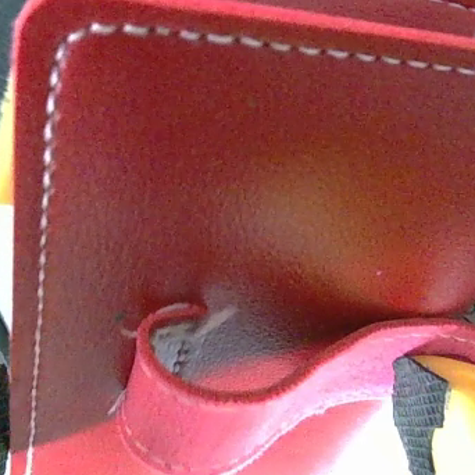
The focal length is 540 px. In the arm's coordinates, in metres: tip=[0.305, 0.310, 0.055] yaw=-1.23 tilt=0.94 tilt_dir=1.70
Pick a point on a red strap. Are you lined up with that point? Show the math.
Red strap: pixel (195, 434)
Spot straight below the gripper: (204, 383)
Gap right in the picture ≈ 0.012 m
Gap up in the picture ≈ 0.004 m
Picture right, in the arm's axes = (cos(yaw), sin(yaw)) = (cos(-1.23), sin(-1.23)) = (0.334, -0.942)
Picture up, in the arm's axes = (-sin(yaw), cos(yaw)) = (0.942, 0.334)
Move = gap right * picture right + gap up * picture up = 0.012 * (0.334, -0.942) + 0.004 * (0.942, 0.334) = (0.008, -0.010) m
Target = tip + move = (0.305, 0.310) + (0.008, -0.010) = (0.313, 0.300) m
Distance to move = sqrt(0.008^2 + (-0.010)^2) = 0.013 m
Lined up (within 0.02 m)? 0.013 < 0.02, so yes
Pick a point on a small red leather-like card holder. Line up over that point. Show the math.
Small red leather-like card holder: pixel (286, 150)
Spot straight below the gripper: (204, 383)
Gap right in the picture ≈ 0.024 m
Gap up in the picture ≈ 0.047 m
Picture right, in the arm's axes = (cos(yaw), sin(yaw)) = (cos(-1.23), sin(-1.23)) = (0.334, -0.942)
Picture up, in the arm's axes = (-sin(yaw), cos(yaw)) = (0.942, 0.334)
Move = gap right * picture right + gap up * picture up = 0.024 * (0.334, -0.942) + 0.047 * (0.942, 0.334) = (0.052, -0.007) m
Target = tip + move = (0.305, 0.310) + (0.052, -0.007) = (0.357, 0.303) m
Distance to move = sqrt(0.052^2 + (-0.007)^2) = 0.052 m
Lined up before the move (within 0.02 m)? 0.052 >= 0.02, so no
